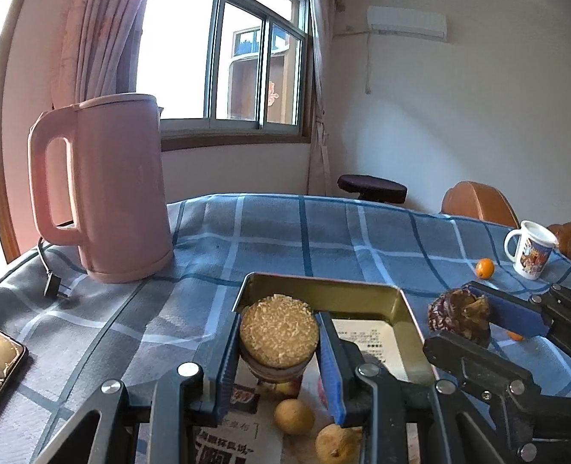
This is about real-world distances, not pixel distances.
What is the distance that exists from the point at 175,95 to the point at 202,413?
1.44m

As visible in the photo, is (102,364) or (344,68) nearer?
(102,364)

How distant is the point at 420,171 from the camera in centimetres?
228.2

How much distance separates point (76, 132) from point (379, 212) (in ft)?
1.54

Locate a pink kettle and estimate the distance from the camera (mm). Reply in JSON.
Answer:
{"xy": [110, 196], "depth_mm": 253}

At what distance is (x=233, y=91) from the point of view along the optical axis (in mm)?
1538

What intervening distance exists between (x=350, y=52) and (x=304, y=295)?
2.82 meters

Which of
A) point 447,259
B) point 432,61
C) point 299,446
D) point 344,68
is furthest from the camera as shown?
point 344,68

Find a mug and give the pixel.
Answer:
(530,252)

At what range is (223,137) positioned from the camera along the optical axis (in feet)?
4.62

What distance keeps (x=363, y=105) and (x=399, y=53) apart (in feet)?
2.30

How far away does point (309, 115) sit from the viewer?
231.9cm

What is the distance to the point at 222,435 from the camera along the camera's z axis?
125mm

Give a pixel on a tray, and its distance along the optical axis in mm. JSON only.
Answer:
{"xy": [412, 325], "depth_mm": 189}

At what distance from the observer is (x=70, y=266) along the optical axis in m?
0.28

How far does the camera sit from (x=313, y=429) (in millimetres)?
137

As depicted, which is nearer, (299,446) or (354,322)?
(299,446)

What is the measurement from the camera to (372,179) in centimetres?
232.6

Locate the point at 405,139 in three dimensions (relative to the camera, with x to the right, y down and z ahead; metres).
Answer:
(1.170, -0.914, 2.260)

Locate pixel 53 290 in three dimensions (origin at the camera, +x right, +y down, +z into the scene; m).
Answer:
(-0.262, 0.061, 0.205)
